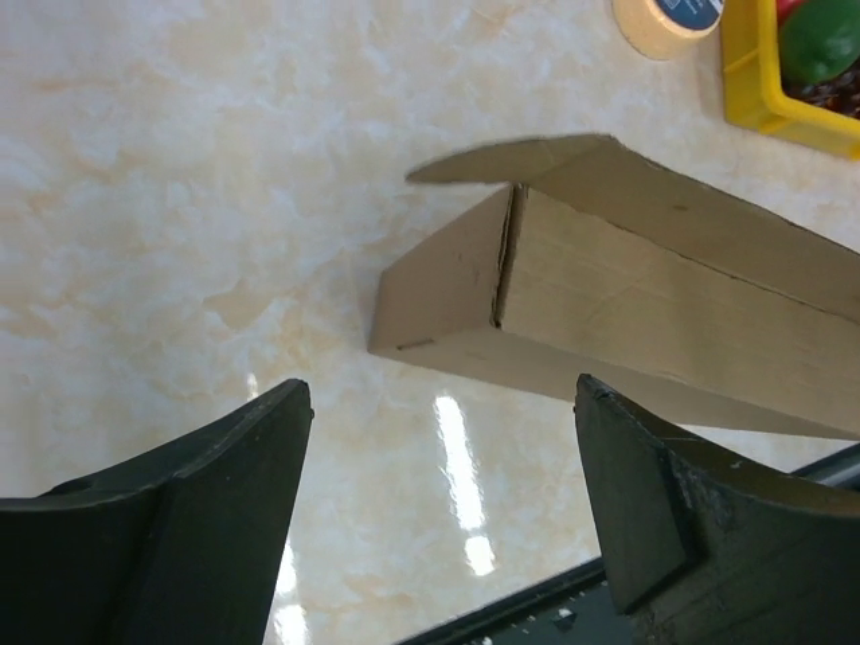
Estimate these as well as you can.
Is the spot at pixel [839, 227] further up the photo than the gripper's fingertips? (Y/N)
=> Y.
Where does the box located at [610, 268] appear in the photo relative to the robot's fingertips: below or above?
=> In the photo, the box located at [610, 268] is above the robot's fingertips.
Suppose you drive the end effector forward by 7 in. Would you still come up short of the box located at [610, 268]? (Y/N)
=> N
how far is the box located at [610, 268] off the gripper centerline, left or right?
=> 72 mm to the right to line up with the box located at [610, 268].
